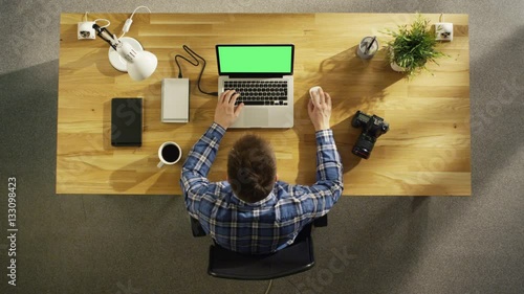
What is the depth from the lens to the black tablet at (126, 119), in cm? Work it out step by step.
Edge pixels: (126, 98), (126, 146)
True size across the view ≈ 21.8 cm
Size in pixels = 146 − 98 = 48 px
Focal length ≈ 380 px
Depth = focal length × true size ÷ size in pixels = 380 × 21.8 ÷ 48 = 172.6 cm
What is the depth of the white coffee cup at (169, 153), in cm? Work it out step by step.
Edge pixels: (169, 141), (169, 165)
True size across the view ≈ 10.5 cm
Size in pixels = 165 − 141 = 24 px
Depth = focal length × true size ÷ size in pixels = 380 × 10.5 ÷ 24 = 166.2 cm
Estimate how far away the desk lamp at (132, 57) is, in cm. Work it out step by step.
Edge pixels: (92, 27), (157, 63)
True size across the view ≈ 30.4 cm
Size in pixels = √((157 − 92)² + (63 − 27)²) = 74 px
Depth = focal length × true size ÷ size in pixels = 380 × 30.4 ÷ 74 = 156.1 cm
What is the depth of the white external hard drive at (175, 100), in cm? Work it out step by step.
Edge pixels: (175, 78), (175, 122)
True size across the view ≈ 20.2 cm
Size in pixels = 122 − 78 = 44 px
Depth = focal length × true size ÷ size in pixels = 380 × 20.2 ÷ 44 = 174.5 cm
